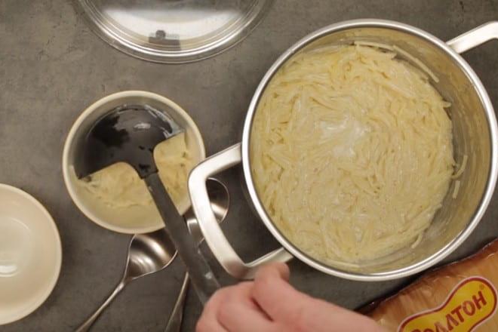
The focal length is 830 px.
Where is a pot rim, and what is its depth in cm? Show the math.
Pixel: (493, 155)
Edges: (314, 32), (429, 265)
Apparent span = sqrt((429 - 314)^2 + (265 - 32)^2) = 260 px
Physical span ≈ 20.0 cm
Depth = focal length * physical span / apparent span = 830 * 20.0 / 260 = 63.8 cm
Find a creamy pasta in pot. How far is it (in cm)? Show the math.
Pixel: (352, 151)
Edges: (346, 261), (358, 42)
Apparent span = sqrt((358 - 346)^2 + (261 - 42)^2) = 219 px
Physical span ≈ 18.0 cm
Depth = focal length * physical span / apparent span = 830 * 18.0 / 219 = 68.2 cm
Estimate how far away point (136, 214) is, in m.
0.694
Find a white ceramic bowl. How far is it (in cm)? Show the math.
Pixel: (130, 213)
Edges: (101, 225), (151, 93)
Apparent span = sqrt((151 - 101)^2 + (225 - 93)^2) = 141 px
Physical span ≈ 11.7 cm
Depth = focal length * physical span / apparent span = 830 * 11.7 / 141 = 68.9 cm
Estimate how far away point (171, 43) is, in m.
0.736
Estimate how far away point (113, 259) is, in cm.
72.0
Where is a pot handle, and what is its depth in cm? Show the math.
Pixel: (213, 223)
Edges: (202, 161), (246, 278)
Apparent span = sqrt((246 - 202)^2 + (278 - 161)^2) = 125 px
Physical span ≈ 9.1 cm
Depth = focal length * physical span / apparent span = 830 * 9.1 / 125 = 60.4 cm
